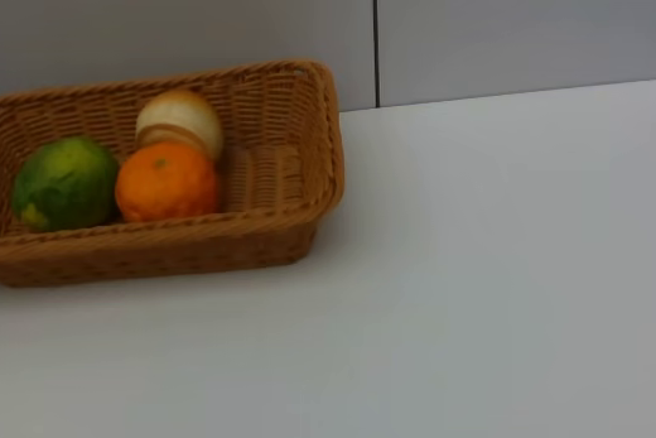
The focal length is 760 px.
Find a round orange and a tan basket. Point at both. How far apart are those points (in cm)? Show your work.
Round orange: pixel (167, 179), depth ≈ 53.0 cm
Tan basket: pixel (276, 107), depth ≈ 63.4 cm
Difference across the image ≈ 10.8 cm
Depth difference = 63.4 - 53.0 = 10.4 cm
Distance = √(difference across the image² + depth difference²) = √(10.8² + 10.4²) = 15.0 cm
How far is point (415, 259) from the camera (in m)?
0.54
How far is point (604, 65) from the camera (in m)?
0.66
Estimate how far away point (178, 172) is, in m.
0.54
